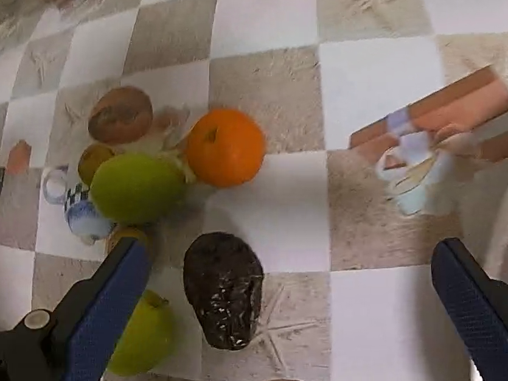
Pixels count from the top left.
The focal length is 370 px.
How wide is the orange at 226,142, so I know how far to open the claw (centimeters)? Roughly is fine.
4 cm
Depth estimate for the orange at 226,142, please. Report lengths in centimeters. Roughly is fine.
17 cm
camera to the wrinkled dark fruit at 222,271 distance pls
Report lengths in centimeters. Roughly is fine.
15 cm
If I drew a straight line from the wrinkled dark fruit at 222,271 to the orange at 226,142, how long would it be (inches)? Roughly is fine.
2 in
